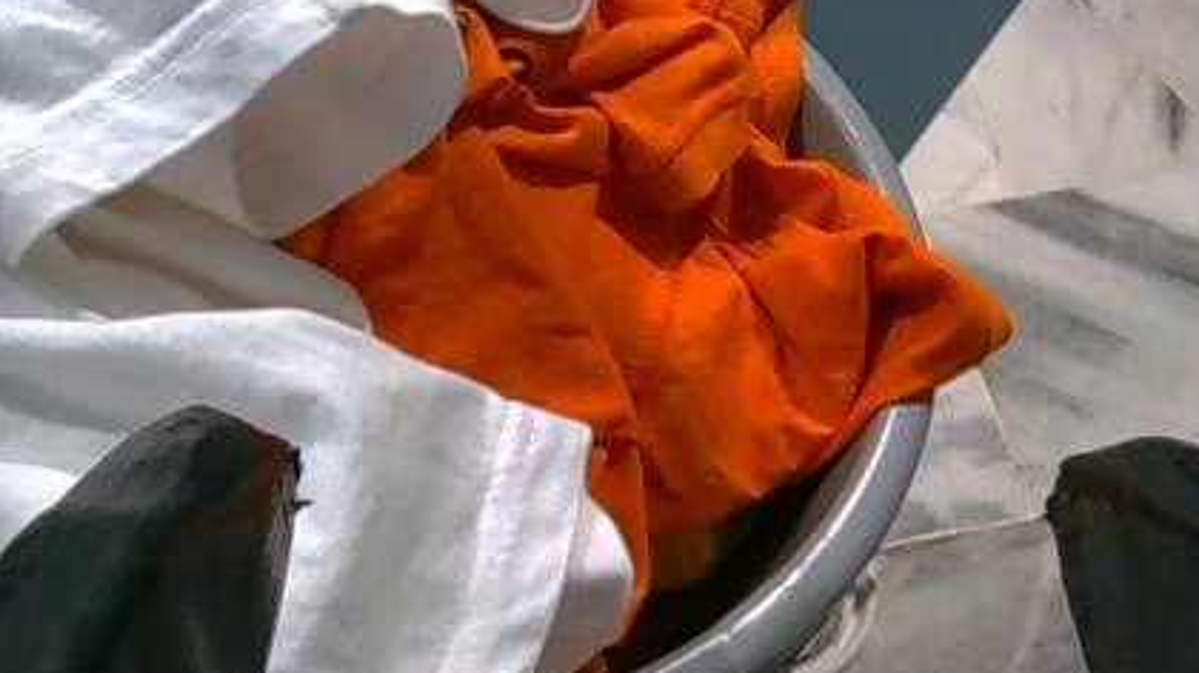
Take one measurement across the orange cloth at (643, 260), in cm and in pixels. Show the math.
Actual size ≈ 14.8 cm
Opposite edges: (467, 3), (793, 478)
Size in the image = √((793 - 467)² + (478 - 3)²) = 576 px
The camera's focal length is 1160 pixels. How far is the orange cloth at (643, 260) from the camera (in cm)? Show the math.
Depth = focal length × actual size / size in the image = 1160 × 14.8 / 576 = 29.8 cm
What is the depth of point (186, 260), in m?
0.201
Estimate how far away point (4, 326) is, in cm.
18.4
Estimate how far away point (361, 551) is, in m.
0.193
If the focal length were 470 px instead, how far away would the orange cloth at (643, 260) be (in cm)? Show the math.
Depth = focal length × actual size / size in the image = 470 × 14.8 / 576 = 12.1 cm
